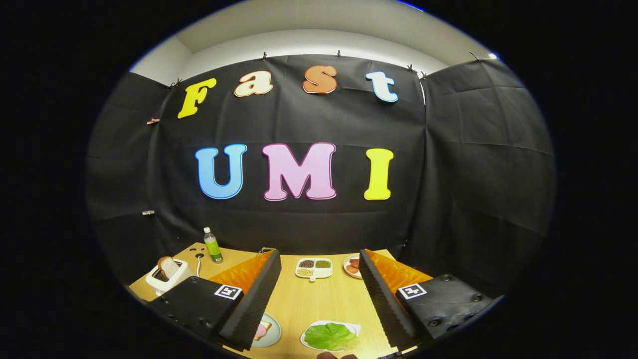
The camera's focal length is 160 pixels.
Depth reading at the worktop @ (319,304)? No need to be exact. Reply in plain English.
Its depth is about 401 mm.
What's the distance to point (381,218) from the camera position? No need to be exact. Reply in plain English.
Somewhere near 852 mm.
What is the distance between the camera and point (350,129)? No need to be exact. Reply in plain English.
Estimated at 776 mm.
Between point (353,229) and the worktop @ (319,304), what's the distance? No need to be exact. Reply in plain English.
501 mm
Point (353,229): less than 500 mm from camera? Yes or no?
No
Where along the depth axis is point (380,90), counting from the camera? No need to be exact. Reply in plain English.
Its depth is about 762 mm.
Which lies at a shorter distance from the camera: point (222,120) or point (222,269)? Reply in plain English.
Pretty sure it's point (222,269).
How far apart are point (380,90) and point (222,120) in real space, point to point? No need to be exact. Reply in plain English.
916 mm or so.
